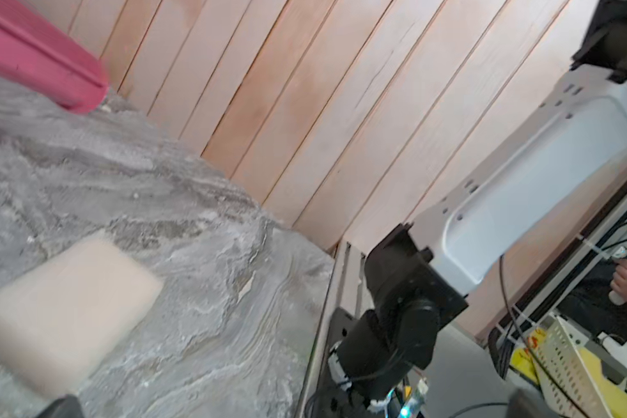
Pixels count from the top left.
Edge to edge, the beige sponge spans 0.072 m.
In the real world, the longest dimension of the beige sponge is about 0.106 m.
